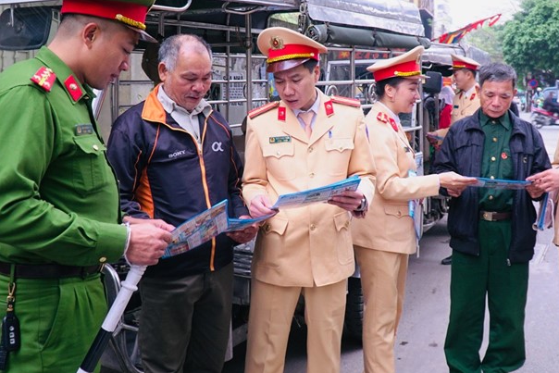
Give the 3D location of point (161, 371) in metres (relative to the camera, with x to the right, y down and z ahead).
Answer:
(-0.49, 0.78, 2.94)

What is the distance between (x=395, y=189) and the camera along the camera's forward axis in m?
3.58

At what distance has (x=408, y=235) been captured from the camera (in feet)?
12.1

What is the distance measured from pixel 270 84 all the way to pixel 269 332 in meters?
4.15

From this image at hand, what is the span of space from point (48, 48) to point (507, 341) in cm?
283

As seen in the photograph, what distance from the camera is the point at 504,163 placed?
3710mm

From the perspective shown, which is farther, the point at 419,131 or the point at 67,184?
the point at 419,131

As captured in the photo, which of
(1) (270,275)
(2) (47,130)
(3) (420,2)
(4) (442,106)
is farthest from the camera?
(3) (420,2)

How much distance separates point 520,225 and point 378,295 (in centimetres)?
87

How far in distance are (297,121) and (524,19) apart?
129ft

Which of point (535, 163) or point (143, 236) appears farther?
point (535, 163)

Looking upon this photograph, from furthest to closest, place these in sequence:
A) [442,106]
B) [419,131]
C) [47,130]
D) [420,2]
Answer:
1. [420,2]
2. [442,106]
3. [419,131]
4. [47,130]

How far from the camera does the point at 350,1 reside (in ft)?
16.0

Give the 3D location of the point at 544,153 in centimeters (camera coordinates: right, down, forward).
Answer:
(147, -18, 374)

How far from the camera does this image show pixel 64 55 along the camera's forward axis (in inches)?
89.2

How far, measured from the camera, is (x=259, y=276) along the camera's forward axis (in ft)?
10.7

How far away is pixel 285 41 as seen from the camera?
3166mm

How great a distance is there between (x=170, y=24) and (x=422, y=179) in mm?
2142

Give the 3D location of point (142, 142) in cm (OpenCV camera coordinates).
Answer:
(-57, -19, 293)

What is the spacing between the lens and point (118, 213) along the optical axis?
7.93ft

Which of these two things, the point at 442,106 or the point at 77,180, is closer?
the point at 77,180

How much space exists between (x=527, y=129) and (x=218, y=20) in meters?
2.50

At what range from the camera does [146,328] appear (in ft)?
9.70
